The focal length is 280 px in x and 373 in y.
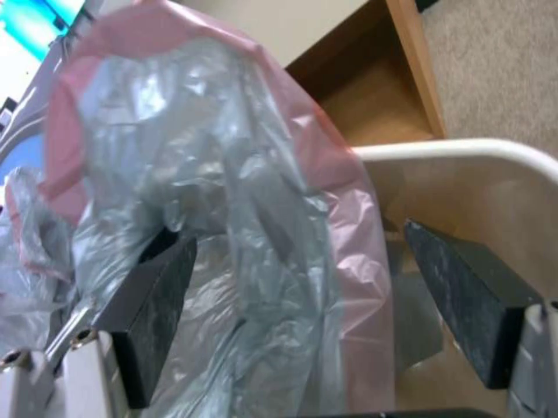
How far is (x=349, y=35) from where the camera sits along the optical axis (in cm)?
69.3

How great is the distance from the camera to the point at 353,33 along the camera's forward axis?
2.262 feet

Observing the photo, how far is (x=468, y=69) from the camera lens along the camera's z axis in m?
0.55

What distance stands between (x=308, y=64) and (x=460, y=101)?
0.37 m

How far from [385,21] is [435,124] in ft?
1.00

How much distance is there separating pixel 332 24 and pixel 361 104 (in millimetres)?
249

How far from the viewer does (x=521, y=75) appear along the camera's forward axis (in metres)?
0.49

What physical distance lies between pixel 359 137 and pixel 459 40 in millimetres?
270

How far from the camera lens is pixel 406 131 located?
50.5 cm

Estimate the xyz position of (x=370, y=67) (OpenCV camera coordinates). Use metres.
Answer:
(0.200, -0.238, 0.624)

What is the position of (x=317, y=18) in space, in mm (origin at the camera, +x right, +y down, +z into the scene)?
(49, -189, 371)

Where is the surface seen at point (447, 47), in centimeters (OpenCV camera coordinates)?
(36.0, -26.3, 60.4)

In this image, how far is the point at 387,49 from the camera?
0.61m

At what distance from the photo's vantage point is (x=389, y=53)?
23.74 inches

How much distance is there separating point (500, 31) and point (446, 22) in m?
0.12

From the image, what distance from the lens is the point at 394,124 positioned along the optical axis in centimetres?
52.7

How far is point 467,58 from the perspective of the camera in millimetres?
562
